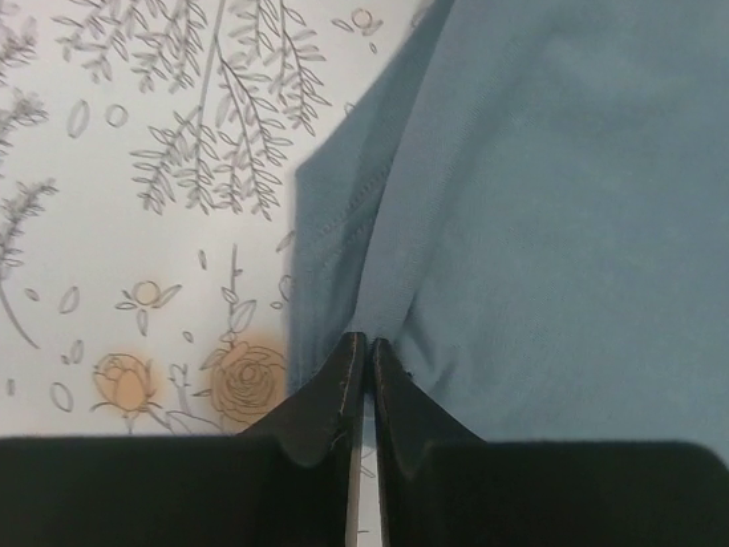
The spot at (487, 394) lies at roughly 17.3 cm from the camera.
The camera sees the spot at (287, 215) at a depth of 16.7 cm.
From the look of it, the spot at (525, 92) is 16.9 cm from the camera.
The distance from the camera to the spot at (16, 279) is 16.0 cm.
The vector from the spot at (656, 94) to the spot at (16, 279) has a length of 21.4 cm.
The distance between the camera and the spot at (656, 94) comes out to 17.2 cm.
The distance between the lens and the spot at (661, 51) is 17.0 cm.
